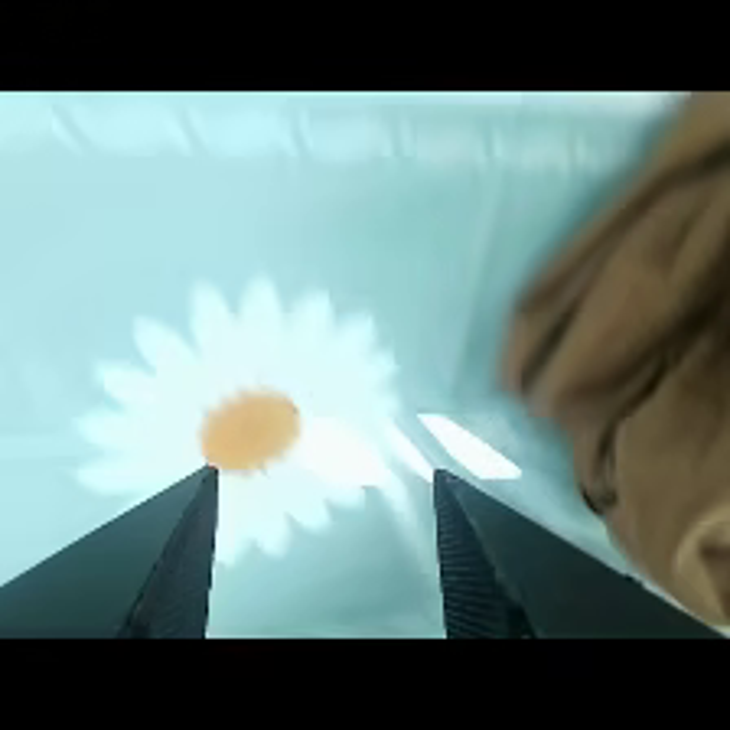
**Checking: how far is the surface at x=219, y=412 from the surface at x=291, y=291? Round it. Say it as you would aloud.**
Five centimetres.

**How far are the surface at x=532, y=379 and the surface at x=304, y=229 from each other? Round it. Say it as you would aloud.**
Eleven centimetres.

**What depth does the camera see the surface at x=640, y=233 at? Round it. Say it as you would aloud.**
Twenty-nine centimetres.

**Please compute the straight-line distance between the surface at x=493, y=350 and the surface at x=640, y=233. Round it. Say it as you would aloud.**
Seven centimetres.

